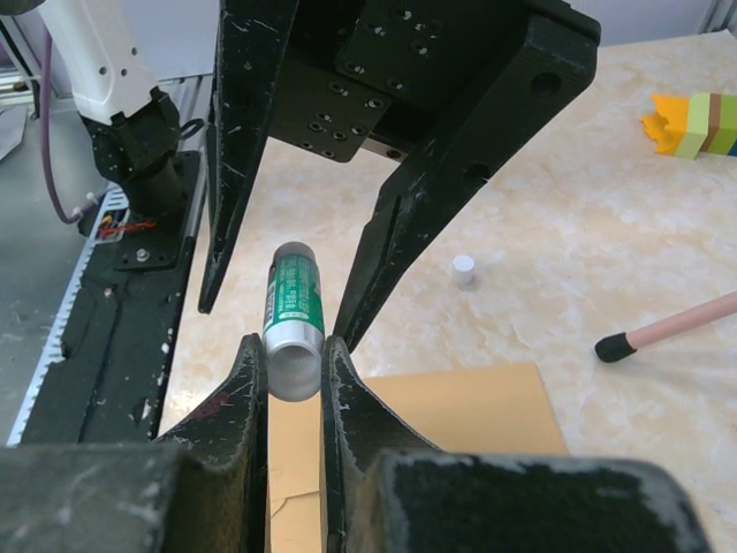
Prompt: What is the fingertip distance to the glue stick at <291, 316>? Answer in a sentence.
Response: The distance from the fingertips to the glue stick at <291, 316> is 1.2cm.

